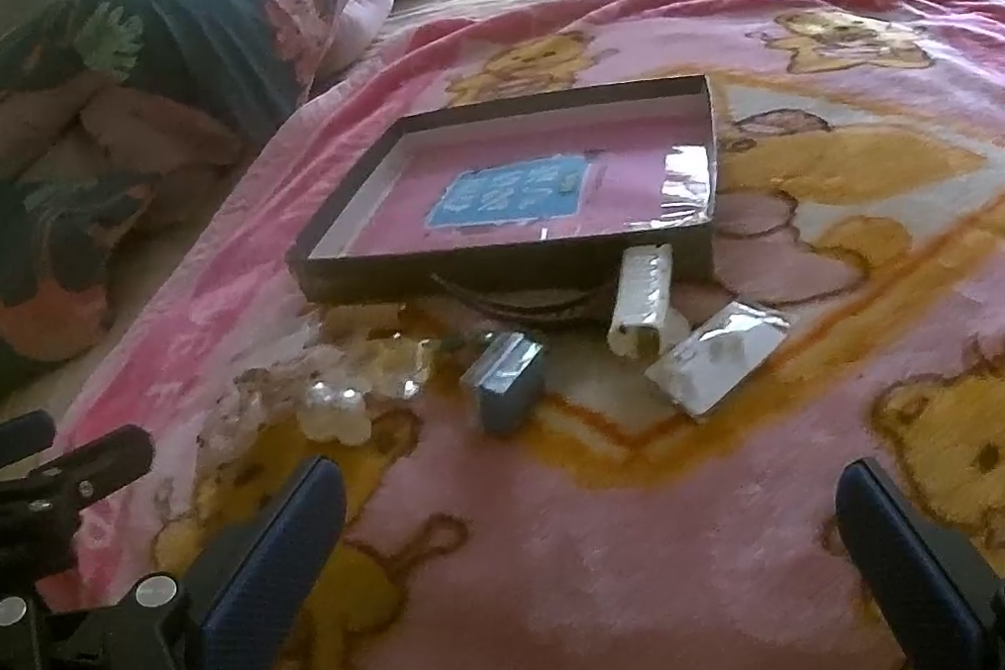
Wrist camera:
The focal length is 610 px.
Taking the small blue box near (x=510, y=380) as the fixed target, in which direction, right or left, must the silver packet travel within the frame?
Left.
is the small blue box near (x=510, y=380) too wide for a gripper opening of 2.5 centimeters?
Yes.
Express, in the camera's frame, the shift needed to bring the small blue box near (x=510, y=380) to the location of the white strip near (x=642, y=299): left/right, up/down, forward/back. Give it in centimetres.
Right: 6 centimeters, up: 4 centimeters and forward: 2 centimeters.
